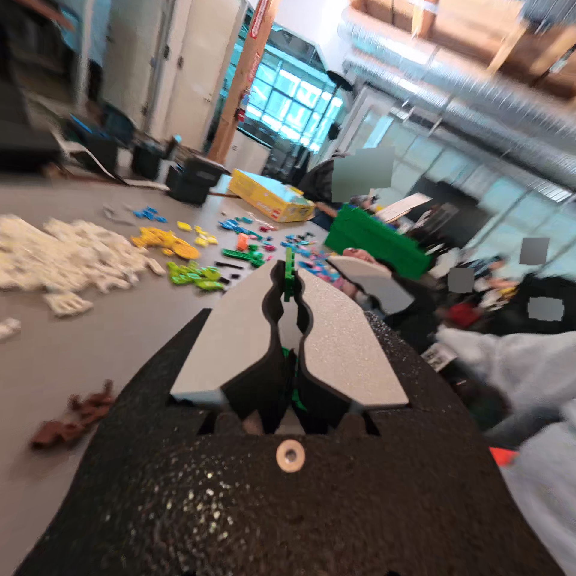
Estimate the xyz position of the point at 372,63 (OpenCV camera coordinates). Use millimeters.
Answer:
(1549, -4112, 4431)

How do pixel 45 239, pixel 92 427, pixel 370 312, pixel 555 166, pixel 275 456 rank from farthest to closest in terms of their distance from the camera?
pixel 555 166 > pixel 45 239 > pixel 92 427 > pixel 370 312 > pixel 275 456

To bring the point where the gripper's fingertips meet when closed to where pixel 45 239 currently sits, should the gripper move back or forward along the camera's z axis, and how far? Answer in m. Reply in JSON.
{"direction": "forward", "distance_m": 0.075}

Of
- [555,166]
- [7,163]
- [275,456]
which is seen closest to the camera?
[275,456]

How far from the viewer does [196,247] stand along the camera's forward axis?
35.0 centimetres

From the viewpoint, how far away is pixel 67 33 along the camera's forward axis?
2880 mm

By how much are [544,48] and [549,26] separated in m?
1.526

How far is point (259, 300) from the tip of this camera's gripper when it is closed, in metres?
0.048

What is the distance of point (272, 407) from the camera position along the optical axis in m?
0.192

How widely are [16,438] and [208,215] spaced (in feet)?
1.359

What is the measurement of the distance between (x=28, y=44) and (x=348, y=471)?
5.243 meters

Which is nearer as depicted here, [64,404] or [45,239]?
[64,404]

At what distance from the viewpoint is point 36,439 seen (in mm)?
115

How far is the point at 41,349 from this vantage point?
0.153 m

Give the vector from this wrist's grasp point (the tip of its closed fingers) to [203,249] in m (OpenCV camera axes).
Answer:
(-0.125, -0.047, 0.214)

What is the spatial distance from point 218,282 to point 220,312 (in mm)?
225

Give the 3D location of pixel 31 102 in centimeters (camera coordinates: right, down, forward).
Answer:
(-270.4, -195.9, 255.2)

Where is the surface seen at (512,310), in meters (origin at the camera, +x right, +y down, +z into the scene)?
(2.038, 0.200, 2.193)

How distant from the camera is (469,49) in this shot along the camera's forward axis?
12.510ft

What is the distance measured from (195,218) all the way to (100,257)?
22.3 centimetres

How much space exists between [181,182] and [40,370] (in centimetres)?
37.4

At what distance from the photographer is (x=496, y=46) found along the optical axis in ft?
11.428

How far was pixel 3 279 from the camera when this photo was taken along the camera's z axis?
17.0 centimetres

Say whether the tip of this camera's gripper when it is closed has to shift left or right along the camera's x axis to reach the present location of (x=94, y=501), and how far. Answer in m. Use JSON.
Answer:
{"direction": "left", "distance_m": 0.037}

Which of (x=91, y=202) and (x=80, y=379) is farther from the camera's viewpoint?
(x=91, y=202)

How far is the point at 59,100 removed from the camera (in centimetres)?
301.6

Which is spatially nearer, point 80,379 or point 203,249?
point 80,379
